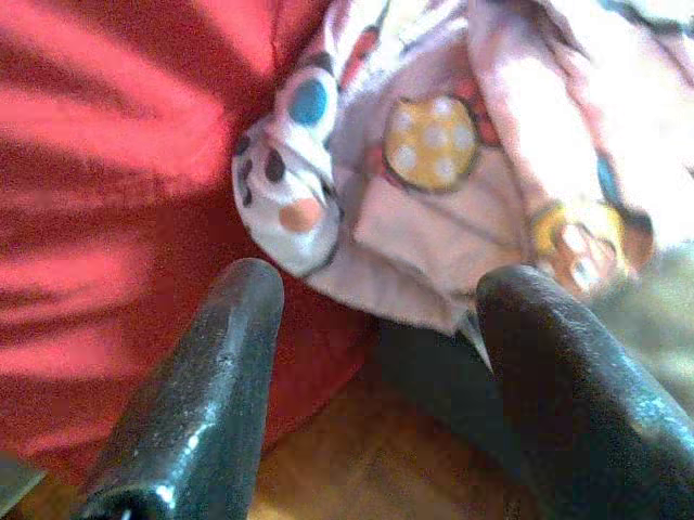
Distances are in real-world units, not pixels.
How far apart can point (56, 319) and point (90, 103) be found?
137mm

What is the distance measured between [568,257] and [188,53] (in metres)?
0.218

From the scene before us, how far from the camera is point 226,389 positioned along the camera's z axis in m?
0.063

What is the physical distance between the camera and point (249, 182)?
28.6 centimetres

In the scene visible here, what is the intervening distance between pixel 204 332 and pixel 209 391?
1.3 centimetres

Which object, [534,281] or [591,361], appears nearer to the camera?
[591,361]

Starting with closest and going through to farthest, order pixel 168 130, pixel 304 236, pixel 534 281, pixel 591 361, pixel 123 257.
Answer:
pixel 591 361
pixel 534 281
pixel 168 130
pixel 123 257
pixel 304 236

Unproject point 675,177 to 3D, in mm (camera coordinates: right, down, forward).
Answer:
(181, -45, 237)

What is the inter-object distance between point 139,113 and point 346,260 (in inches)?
6.47

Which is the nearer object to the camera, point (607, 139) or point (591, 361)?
point (591, 361)

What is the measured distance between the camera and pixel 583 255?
0.233 metres

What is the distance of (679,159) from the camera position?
0.241 m

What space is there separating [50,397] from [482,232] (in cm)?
30.1

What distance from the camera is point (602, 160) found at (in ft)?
0.778

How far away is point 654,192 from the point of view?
0.767ft

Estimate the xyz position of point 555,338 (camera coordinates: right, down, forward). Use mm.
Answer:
(35, 13, 72)

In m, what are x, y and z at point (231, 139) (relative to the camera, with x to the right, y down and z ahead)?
(-0.071, -0.073, 0.266)

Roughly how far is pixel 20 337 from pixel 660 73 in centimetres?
39.9

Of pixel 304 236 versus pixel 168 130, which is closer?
pixel 168 130

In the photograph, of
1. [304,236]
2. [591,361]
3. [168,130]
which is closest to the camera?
[591,361]

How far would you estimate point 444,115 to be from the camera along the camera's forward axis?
0.277 m

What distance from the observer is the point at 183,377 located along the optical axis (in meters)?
0.063

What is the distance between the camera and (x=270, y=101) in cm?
28.1
